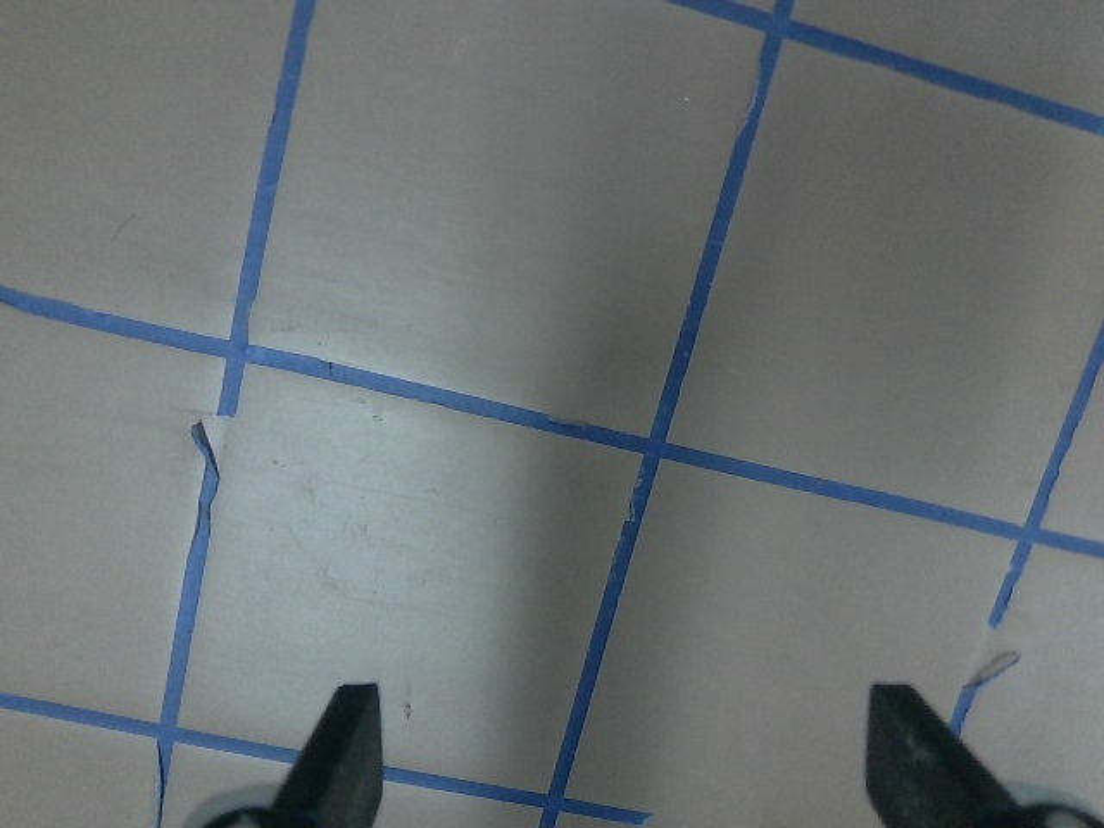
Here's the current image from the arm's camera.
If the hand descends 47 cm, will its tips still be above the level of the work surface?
no
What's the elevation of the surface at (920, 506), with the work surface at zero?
0.0 cm
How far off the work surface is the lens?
45.2 cm
